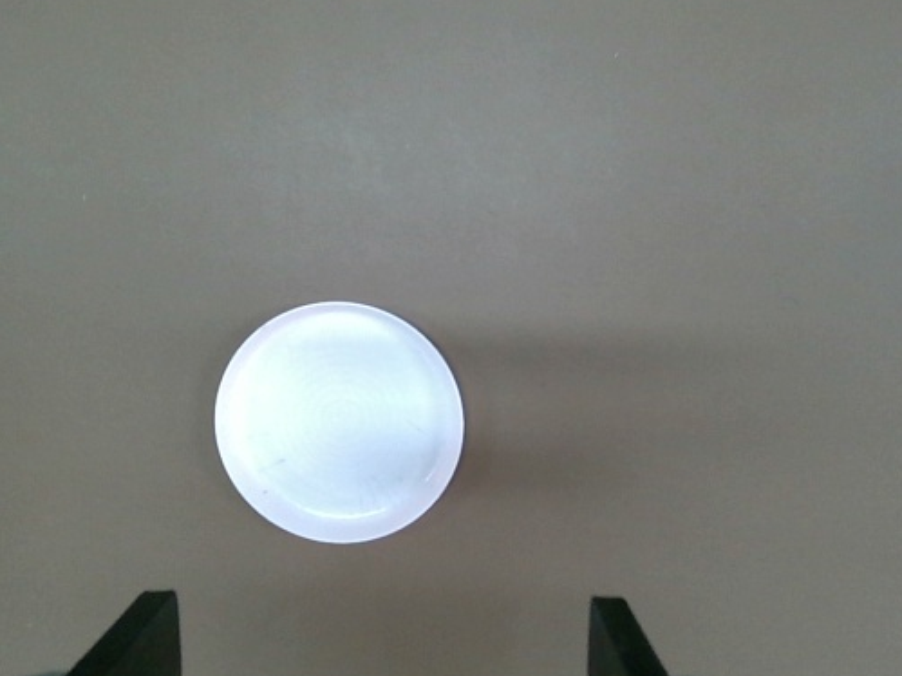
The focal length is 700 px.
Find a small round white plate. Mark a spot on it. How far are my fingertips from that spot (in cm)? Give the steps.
Where the fingertips would meet: at (390, 613), depth ≈ 16.4 cm
Small round white plate: at (337, 405), depth ≈ 53.6 cm
Forward = object depth − fingertip depth = 53.6 − 16.4 = 37.2 cm
Right of the fingertips ≈ -6.5 cm
Down from the fingertips ≈ -2.4 cm
Straight-line distance = √(forward² + right² + down²) = √(37.2² + (-6.5)² + (-2.4)²) = 37.8 cm
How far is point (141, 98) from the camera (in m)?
0.505
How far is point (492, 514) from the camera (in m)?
0.549
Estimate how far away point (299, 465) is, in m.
0.543
